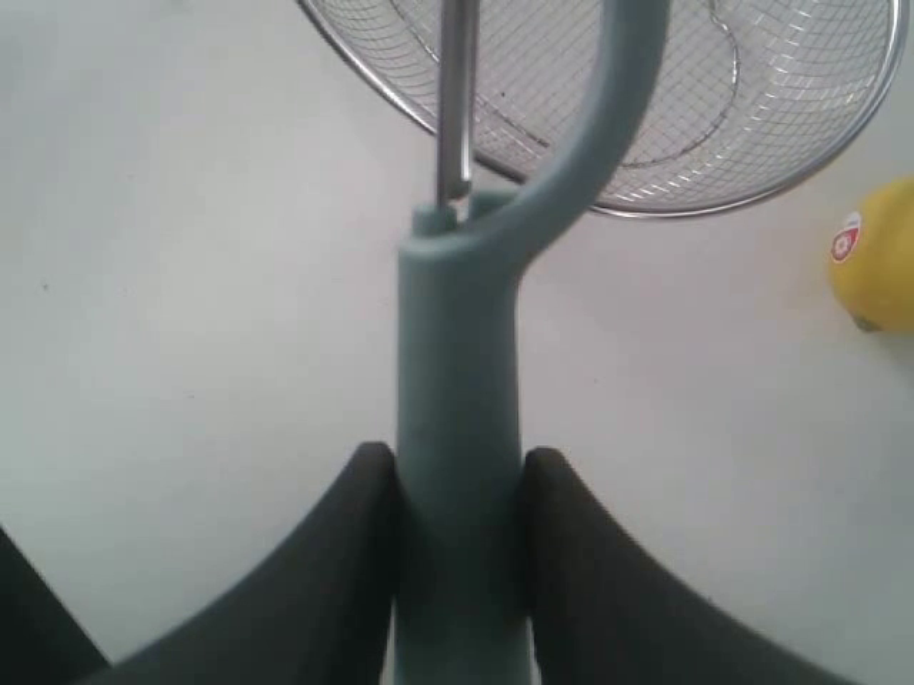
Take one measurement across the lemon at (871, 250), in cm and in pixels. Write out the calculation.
Real size ≈ 5.6 cm
Endpoints: (871, 193), (871, 328)
Size in pixels = 328 - 193 = 135 px
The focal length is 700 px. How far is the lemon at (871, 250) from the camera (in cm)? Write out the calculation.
Depth = focal length · real size / size in pixels = 700 · 5.6 / 135 = 29.0 cm
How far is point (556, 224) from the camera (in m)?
0.09
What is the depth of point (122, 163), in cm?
36.2
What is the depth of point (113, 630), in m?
0.31
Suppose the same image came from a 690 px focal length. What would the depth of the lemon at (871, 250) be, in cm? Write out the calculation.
Depth = focal length · real size / size in pixels = 690 · 5.6 / 135 = 28.6 cm
